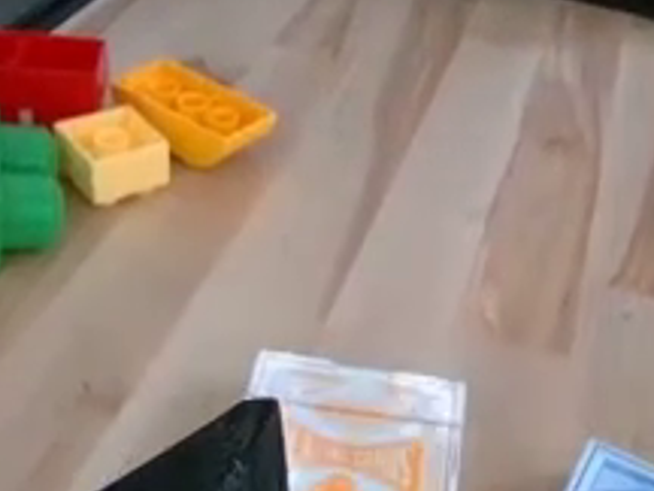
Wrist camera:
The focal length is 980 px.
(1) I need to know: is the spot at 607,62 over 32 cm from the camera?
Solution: yes
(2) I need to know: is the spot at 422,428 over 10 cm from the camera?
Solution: yes
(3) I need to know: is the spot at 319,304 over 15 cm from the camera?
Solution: yes
